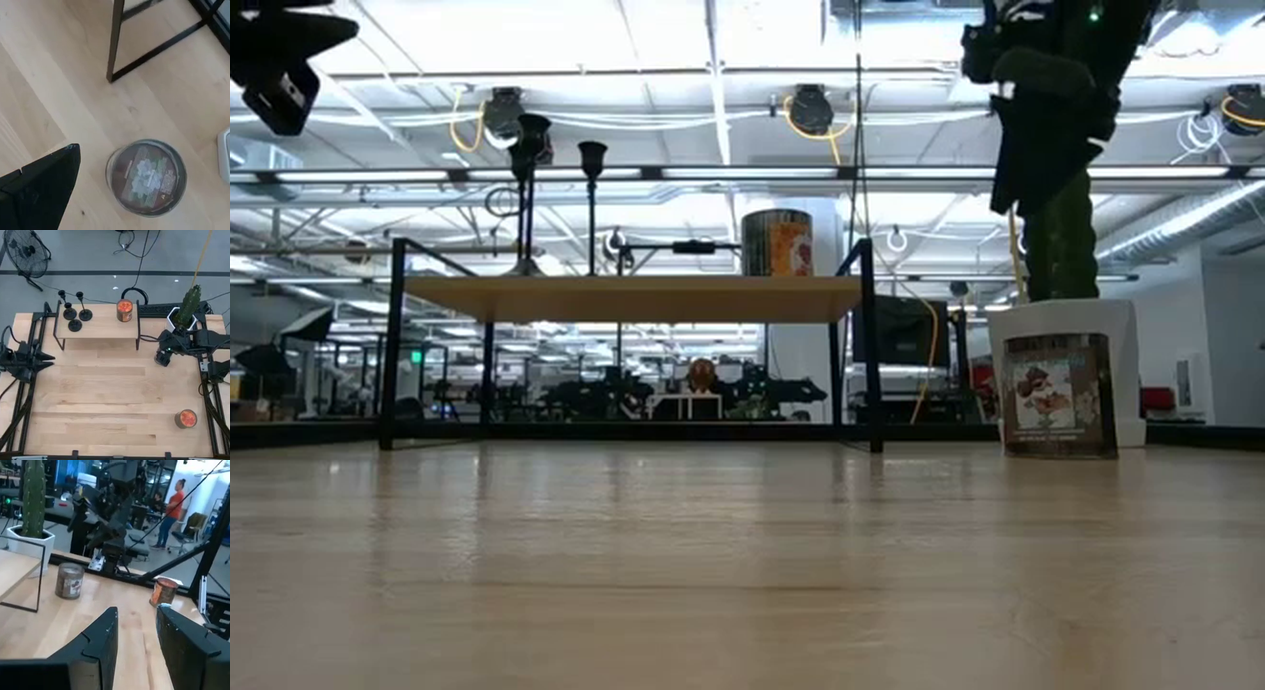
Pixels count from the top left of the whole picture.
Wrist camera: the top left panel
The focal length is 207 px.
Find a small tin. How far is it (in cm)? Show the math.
Pixel: (146, 177)
Endpoints: (131, 143), (163, 213)
Size in pixels = sqrt((163 - 131)^2 + (213 - 143)^2) = 77 px
Real size: about 7.6 cm
Depth = focal length * real size / size in pixels = 207 * 7.6 / 77 = 20.4 cm
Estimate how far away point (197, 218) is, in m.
0.290
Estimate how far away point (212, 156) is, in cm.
31.4
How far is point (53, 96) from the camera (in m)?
0.286
